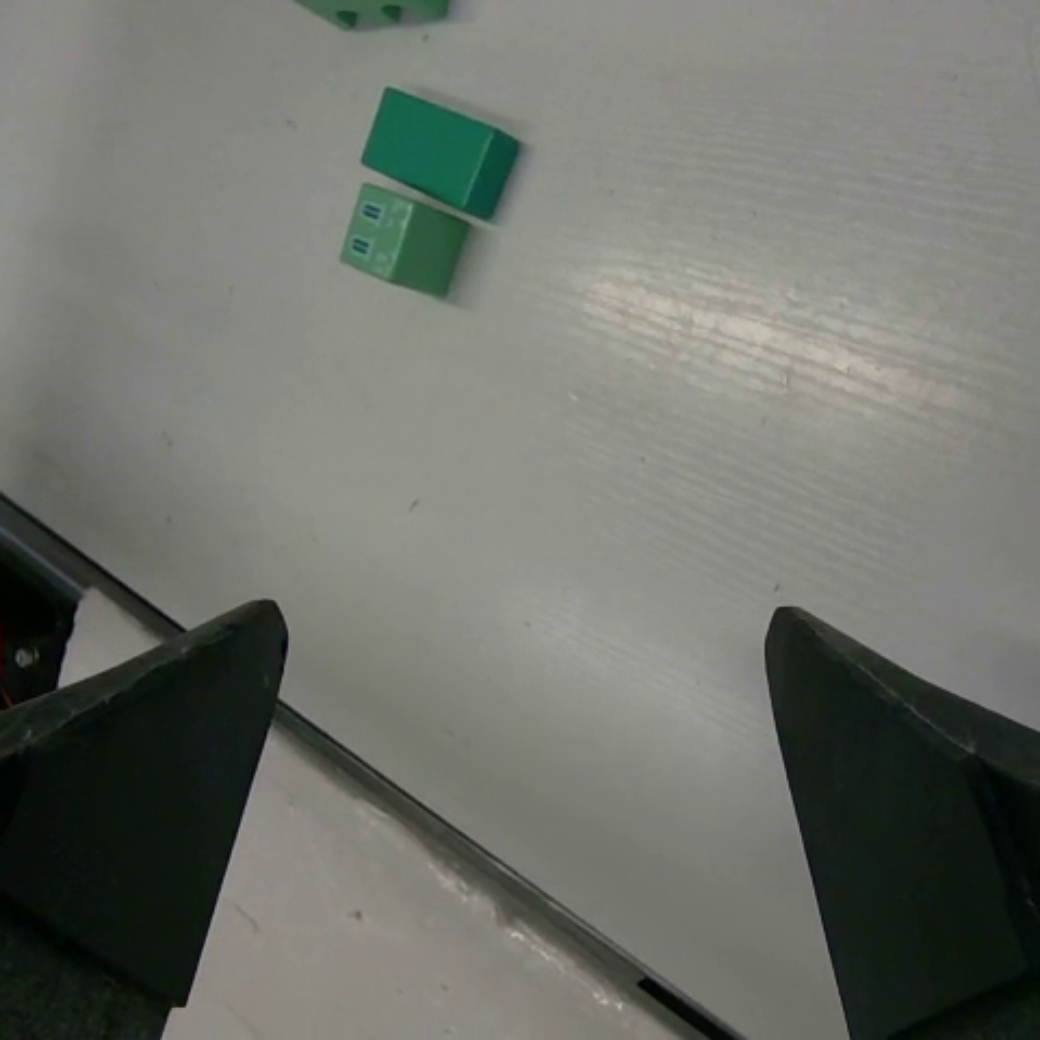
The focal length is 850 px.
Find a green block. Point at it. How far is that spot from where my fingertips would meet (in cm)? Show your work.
Where the fingertips would meet: at (521, 623), depth ≈ 14.9 cm
Green block: at (440, 152), depth ≈ 30.2 cm
Ahead = object depth − fingertip depth = 30.2 − 14.9 = 15.3 cm
Right of the fingertips ≈ -3.5 cm
Down from the fingertips ≈ -14.8 cm
Total distance = √(ahead² + right² + down²) = √(15.3² + (-3.5)² + (-14.8)²) = 21.6 cm
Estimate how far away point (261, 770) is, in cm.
37.5
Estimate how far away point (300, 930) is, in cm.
36.4
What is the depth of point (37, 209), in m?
0.483
